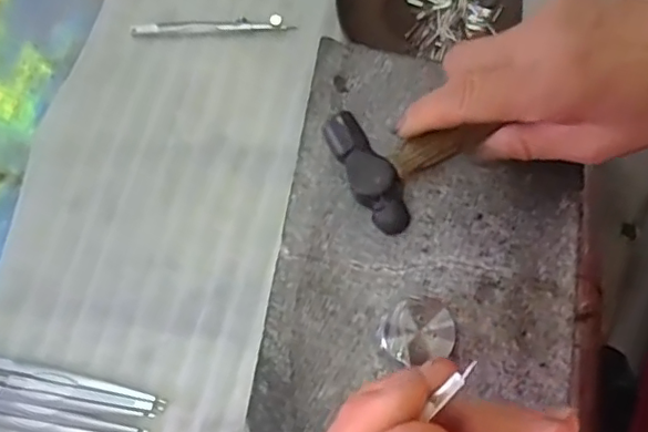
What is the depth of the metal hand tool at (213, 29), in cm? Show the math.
Opposite edges: (130, 30), (295, 26)
Actual span across the view ≈ 10.9 cm
Span in the image = sqrt((295 - 130)^2 + (30 - 26)^2) = 165 px
Focal length ≈ 620 px
Distance from the camera = focal length * actual span / span in the image = 620 * 10.9 / 165 = 41.0 cm
